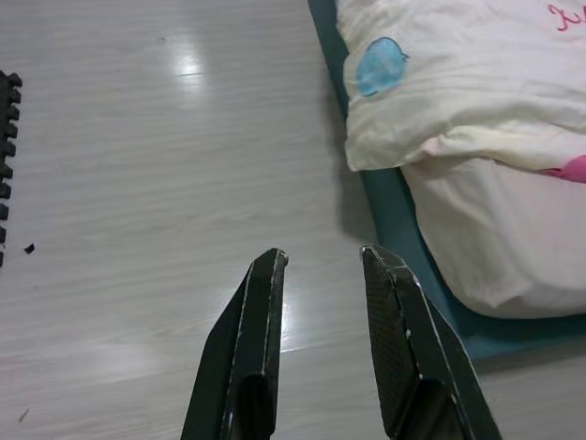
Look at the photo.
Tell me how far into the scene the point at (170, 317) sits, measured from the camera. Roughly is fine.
0.75 meters
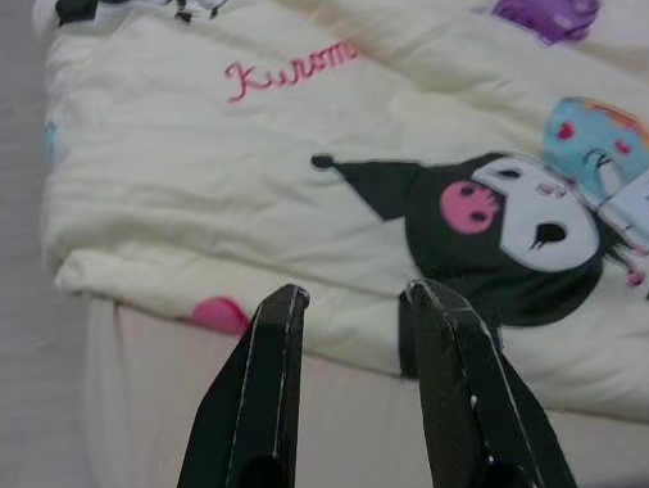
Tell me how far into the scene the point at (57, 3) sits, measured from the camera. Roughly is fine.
0.55 meters
